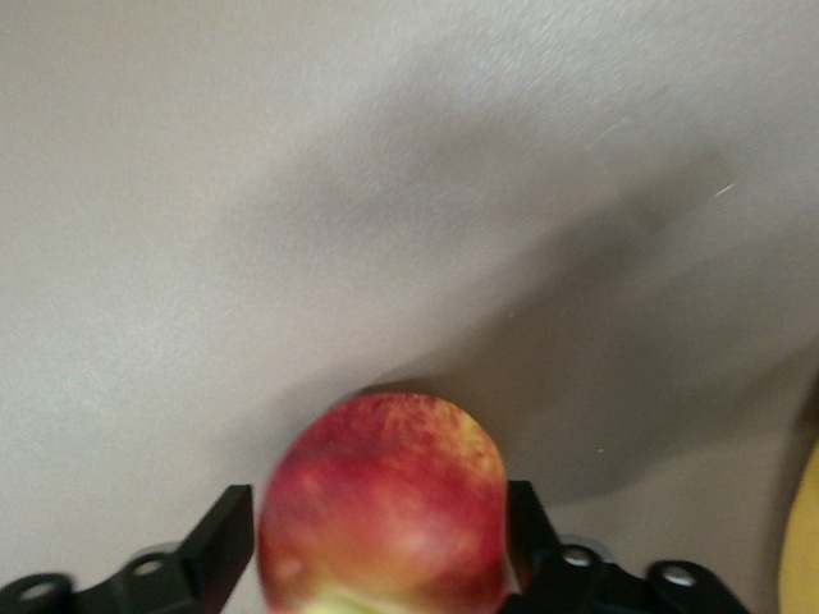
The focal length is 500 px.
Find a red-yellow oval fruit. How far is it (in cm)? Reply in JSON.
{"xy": [381, 518], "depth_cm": 10.3}
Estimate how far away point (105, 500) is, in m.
0.200
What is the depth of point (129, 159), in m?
0.146
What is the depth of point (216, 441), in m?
0.178
